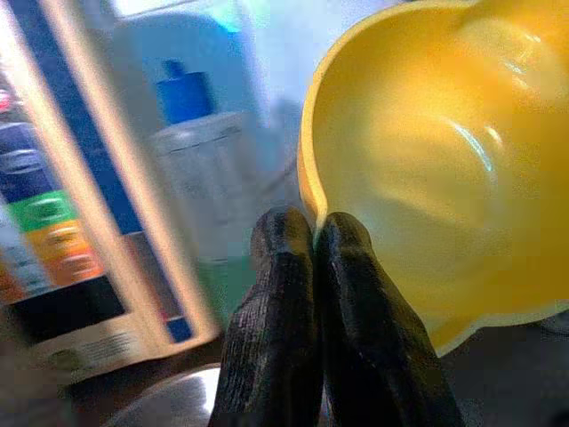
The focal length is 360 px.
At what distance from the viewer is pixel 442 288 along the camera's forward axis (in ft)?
0.474

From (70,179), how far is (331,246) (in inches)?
7.56

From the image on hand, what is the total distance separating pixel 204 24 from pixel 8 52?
0.223 meters

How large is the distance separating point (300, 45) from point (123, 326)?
0.325 meters

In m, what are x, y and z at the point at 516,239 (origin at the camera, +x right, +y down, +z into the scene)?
(0.094, 0.011, 0.149)

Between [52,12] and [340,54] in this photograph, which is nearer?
[340,54]

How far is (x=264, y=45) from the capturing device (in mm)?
386

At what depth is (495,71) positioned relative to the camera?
15.5 cm

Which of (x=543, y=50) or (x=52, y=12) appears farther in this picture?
(x=52, y=12)

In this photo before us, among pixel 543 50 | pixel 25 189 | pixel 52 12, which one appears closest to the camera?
pixel 543 50

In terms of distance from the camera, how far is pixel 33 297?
0.231 meters

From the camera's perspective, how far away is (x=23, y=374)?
217 mm

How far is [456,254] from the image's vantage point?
0.153 meters

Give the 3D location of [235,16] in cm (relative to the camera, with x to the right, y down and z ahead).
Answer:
(-5.6, -20.4, 37.2)

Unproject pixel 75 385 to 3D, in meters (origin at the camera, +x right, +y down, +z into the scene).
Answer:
(-0.159, 0.128, 0.266)

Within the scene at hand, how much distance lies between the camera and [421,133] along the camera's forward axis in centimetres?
16.1

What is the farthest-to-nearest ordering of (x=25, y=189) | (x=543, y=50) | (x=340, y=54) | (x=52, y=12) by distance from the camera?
(x=25, y=189), (x=52, y=12), (x=543, y=50), (x=340, y=54)

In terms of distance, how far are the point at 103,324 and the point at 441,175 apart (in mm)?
234

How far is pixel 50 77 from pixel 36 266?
115 millimetres

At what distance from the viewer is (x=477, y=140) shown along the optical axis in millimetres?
163

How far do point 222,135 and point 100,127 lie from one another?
6.9 centimetres

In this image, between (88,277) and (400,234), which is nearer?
(400,234)

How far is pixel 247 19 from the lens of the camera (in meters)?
0.374
